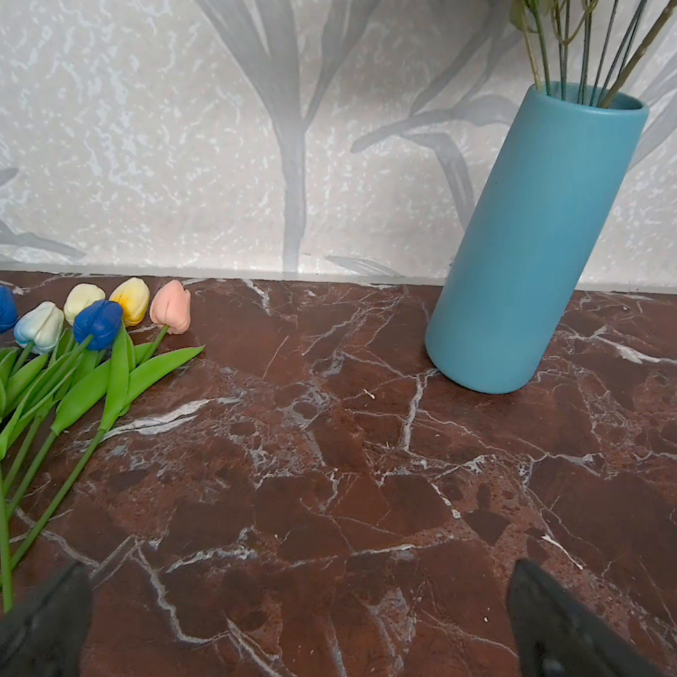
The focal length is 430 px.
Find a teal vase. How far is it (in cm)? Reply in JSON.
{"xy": [566, 152], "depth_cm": 26.3}
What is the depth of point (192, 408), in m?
0.357
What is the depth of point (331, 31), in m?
0.384
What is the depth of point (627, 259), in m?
0.543
